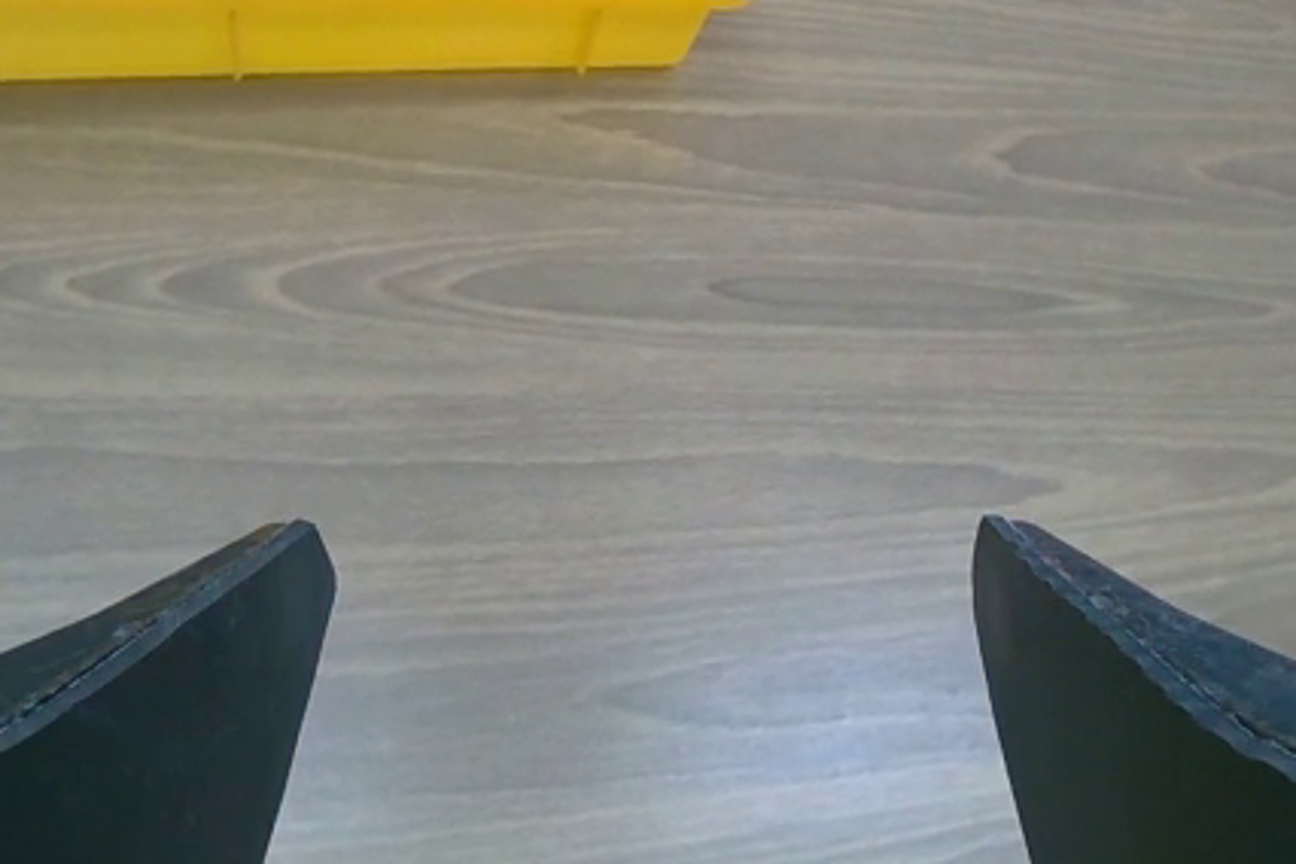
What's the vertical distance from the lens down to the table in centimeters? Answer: 36.5 centimetres.
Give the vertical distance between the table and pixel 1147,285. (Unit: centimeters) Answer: 0.0 centimetres.
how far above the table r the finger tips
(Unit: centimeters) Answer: 22.7 centimetres.
